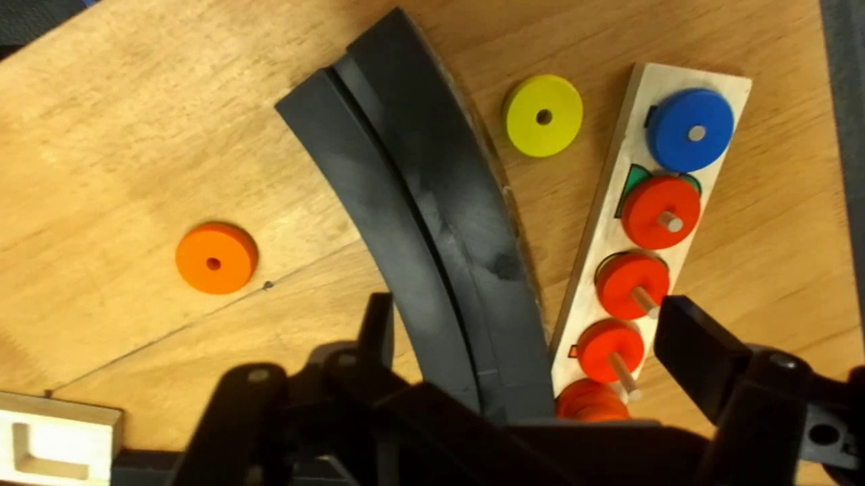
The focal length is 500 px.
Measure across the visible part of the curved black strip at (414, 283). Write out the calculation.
True size ≈ 16.6 cm
Opposite edges: (304, 81), (478, 399)
Size in pixels = √((478 − 304)² + (399 − 81)²) = 362 px
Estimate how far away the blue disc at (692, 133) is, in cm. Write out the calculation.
True size ≈ 3.7 cm
Opposite edges: (673, 95), (708, 165)
Size in pixels = √((708 − 673)² + (165 − 95)²) = 78 px
Distance from the camera = focal length × true size / size in pixels = 500 × 3.7 / 78 = 23.7 cm
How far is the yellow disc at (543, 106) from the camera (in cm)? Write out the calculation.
True size ≈ 3.7 cm
Opposite edges: (543, 75), (543, 156)
Size in pixels = 156 − 75 = 81 px
Distance from the camera = focal length × true size / size in pixels = 500 × 3.7 / 81 = 22.8 cm
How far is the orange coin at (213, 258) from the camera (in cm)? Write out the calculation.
True size ≈ 3.9 cm
Opposite edges: (176, 258), (257, 258)
Size in pixels = 257 − 176 = 81 px
Distance from the camera = focal length × true size / size in pixels = 500 × 3.9 / 81 = 24.1 cm
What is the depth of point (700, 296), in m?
0.29
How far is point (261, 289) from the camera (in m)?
0.27
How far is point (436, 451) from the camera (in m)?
0.08
